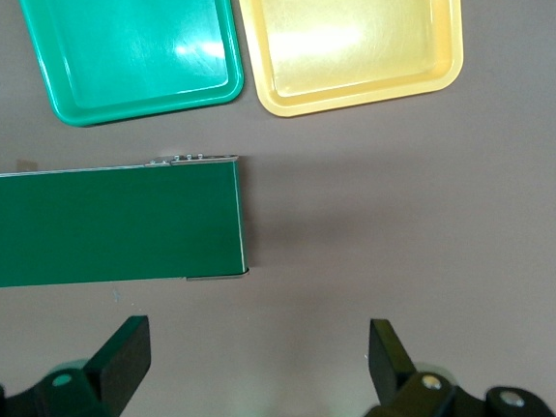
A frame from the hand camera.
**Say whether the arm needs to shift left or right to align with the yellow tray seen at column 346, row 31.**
right

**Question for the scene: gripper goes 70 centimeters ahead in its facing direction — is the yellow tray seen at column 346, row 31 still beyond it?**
no

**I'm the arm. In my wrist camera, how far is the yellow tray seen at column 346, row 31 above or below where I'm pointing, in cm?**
23.0 centimeters up

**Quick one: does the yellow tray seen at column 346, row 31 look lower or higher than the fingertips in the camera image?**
higher

